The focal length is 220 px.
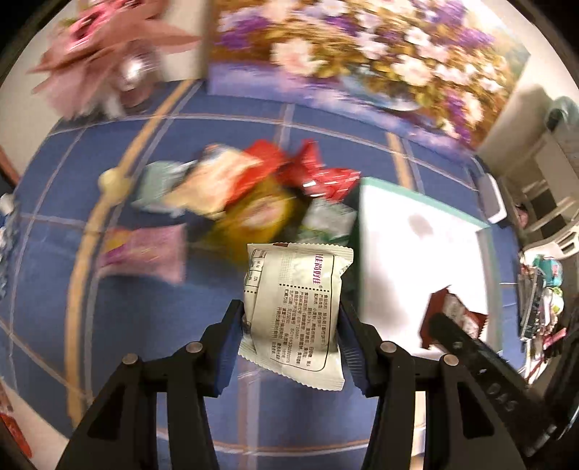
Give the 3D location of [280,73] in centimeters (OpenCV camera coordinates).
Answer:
(-1.3, -29.6, 29.2)

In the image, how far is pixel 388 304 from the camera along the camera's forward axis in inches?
9.07

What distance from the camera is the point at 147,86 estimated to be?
0.28 m

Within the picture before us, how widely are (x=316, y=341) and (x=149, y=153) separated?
1.038 ft

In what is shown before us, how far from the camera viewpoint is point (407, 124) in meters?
0.34

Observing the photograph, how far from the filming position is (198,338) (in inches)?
7.33

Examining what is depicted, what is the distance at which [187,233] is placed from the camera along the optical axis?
0.724 ft

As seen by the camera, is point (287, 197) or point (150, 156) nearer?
point (287, 197)

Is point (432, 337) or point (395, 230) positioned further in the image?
point (395, 230)

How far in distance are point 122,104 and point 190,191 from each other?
0.33 meters

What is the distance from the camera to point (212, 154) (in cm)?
20.9

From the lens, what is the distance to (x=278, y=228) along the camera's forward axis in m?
0.20

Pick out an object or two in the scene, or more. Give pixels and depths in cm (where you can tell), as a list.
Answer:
- pale green-white snack packet [295, 307]: 10.0 cm
- floral painting [362, 62]
- pink bouquet [109, 62]

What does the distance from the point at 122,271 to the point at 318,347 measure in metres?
0.20

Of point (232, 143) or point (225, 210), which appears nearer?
point (225, 210)

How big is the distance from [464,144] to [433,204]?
245mm

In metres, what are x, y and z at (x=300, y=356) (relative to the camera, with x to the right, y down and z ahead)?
(0.006, 0.051, 0.095)

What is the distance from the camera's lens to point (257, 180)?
0.23 meters
